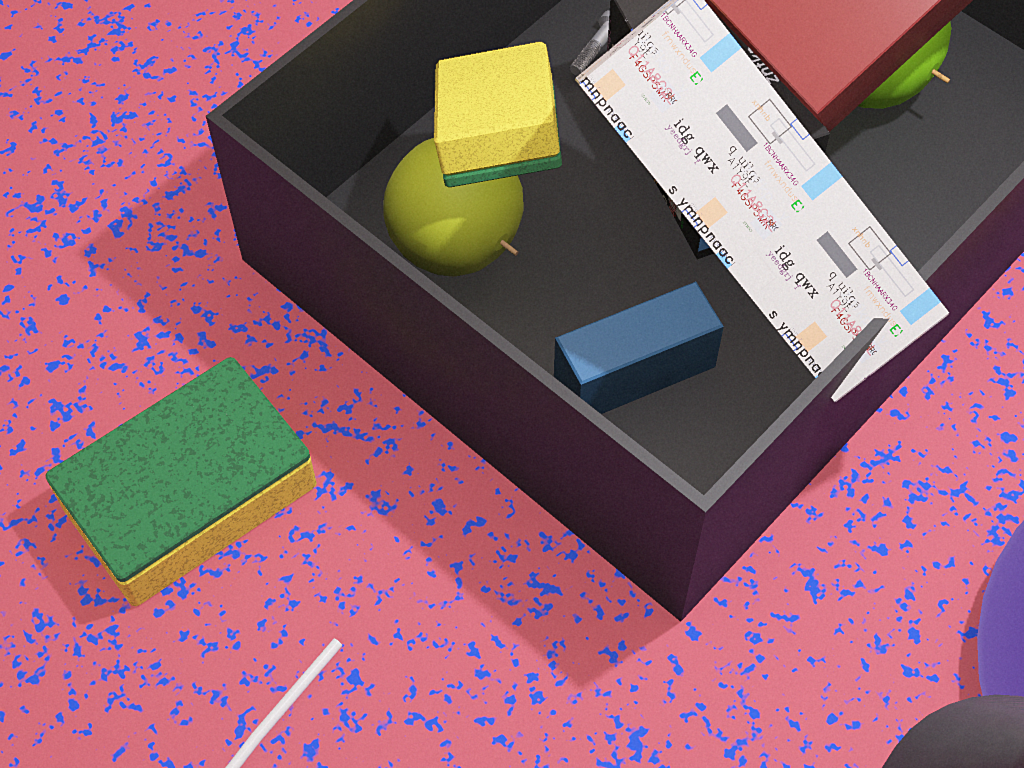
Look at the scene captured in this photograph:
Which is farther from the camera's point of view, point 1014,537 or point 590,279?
point 590,279

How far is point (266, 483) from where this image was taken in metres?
0.78

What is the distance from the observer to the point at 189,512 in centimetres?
77.2

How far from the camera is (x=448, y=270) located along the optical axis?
0.84m

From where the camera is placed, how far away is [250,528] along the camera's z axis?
80.3cm

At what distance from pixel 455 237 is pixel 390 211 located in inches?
1.48

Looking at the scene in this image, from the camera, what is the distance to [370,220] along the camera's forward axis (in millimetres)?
892

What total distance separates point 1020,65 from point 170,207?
47.8cm

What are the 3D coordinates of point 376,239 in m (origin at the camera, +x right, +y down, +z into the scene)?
(-0.060, -0.064, 0.745)

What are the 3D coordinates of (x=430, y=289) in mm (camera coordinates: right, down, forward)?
(-36, -41, 732)

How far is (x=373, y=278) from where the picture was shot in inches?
30.18

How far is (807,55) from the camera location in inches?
31.23

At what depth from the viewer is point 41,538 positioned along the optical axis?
805 mm

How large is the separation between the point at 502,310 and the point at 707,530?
208 mm

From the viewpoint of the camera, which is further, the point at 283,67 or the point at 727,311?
the point at 727,311

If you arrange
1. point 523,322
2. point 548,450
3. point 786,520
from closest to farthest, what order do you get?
point 548,450 < point 786,520 < point 523,322

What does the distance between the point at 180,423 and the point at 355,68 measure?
200 millimetres
